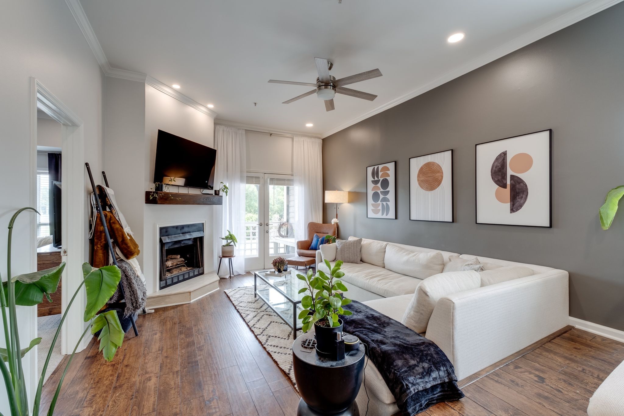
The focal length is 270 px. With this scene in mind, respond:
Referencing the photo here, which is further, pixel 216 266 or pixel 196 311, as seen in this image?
pixel 216 266

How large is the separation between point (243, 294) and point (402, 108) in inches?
144

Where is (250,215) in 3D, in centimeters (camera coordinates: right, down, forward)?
(-124, 14, 553)

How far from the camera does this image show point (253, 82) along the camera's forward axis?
3.66m

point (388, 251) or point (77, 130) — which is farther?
point (388, 251)

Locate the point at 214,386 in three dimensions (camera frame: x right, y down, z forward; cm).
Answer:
(-70, 128, 197)

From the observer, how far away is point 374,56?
3053 mm

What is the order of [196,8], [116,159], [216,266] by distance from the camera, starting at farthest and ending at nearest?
[216,266], [116,159], [196,8]

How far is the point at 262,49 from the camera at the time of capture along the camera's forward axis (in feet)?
9.55

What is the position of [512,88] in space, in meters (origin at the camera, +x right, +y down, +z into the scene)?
(2.10, -1.26, 2.88)

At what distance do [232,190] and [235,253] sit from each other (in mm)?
1210

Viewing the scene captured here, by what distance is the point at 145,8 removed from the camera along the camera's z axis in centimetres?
230

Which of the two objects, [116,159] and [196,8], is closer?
[196,8]

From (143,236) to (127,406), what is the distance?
212 centimetres

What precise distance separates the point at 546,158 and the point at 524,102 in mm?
628

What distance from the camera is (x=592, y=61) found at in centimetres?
237

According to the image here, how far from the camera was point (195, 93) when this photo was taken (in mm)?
3984

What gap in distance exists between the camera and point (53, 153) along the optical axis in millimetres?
3805

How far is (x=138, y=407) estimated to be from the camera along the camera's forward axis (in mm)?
1753

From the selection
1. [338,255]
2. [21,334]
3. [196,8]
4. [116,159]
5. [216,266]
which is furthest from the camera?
[216,266]

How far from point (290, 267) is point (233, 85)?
3674mm

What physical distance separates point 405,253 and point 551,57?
2.48 meters

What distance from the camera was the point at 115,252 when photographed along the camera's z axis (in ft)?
9.31
